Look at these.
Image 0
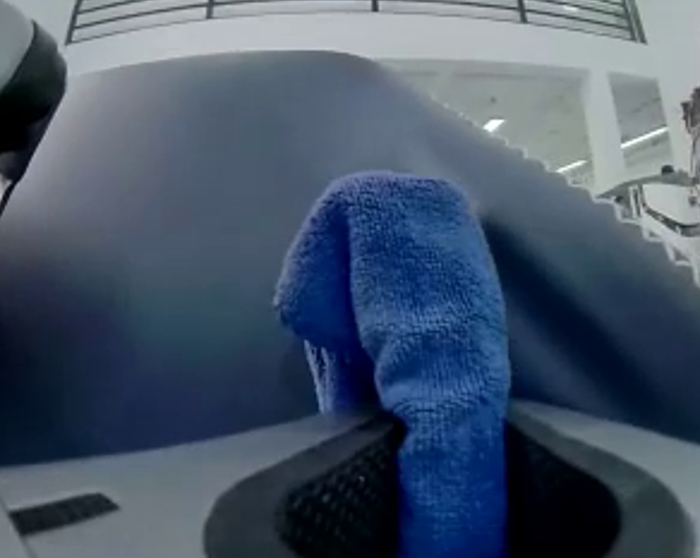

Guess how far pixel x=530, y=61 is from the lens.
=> ~271 cm
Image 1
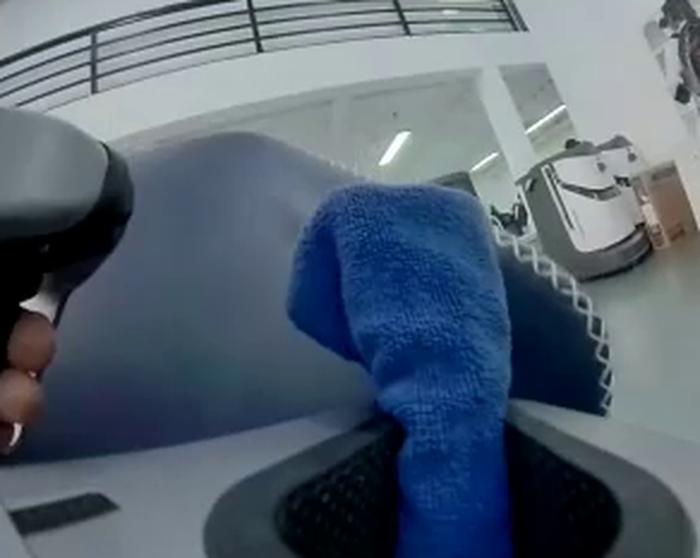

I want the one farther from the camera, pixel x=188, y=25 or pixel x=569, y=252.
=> Pixel x=188, y=25
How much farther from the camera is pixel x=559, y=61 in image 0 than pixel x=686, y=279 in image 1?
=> 119 cm
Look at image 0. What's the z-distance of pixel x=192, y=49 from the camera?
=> ~281 cm
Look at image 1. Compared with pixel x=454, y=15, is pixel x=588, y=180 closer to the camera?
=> Yes
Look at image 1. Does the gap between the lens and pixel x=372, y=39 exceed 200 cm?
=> Yes
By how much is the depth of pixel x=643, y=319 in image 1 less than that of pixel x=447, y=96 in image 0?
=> 257 cm
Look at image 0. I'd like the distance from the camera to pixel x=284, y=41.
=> ~278 cm
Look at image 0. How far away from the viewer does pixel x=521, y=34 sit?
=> ~269 cm
